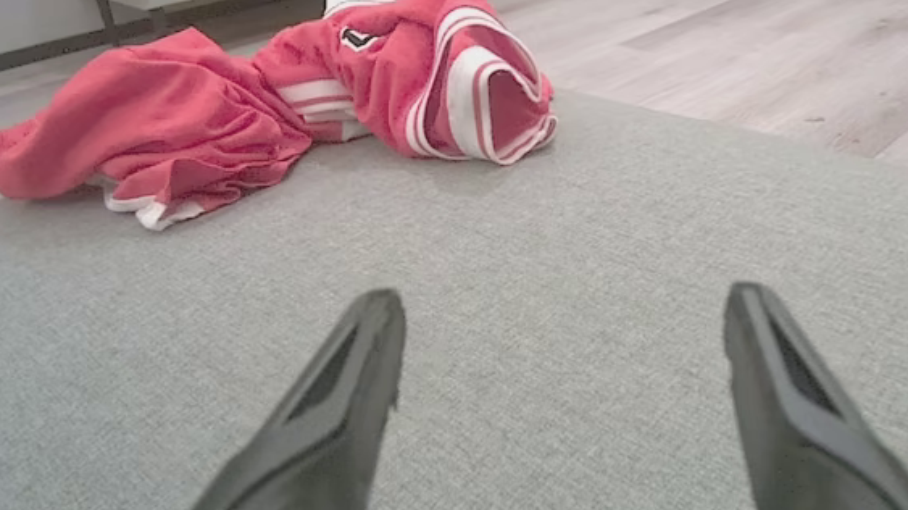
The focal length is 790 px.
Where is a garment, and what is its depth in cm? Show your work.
Pixel: (168, 125)
Edges: (9, 196), (266, 84)
Apparent size = √((266 − 9)² + (196 − 84)²) = 280 px
Actual size ≈ 14.5 cm
Depth = focal length × actual size / apparent size = 790 × 14.5 / 280 = 40.9 cm
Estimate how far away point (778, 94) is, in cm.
154.6
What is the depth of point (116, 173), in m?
0.39
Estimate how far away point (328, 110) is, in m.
0.45
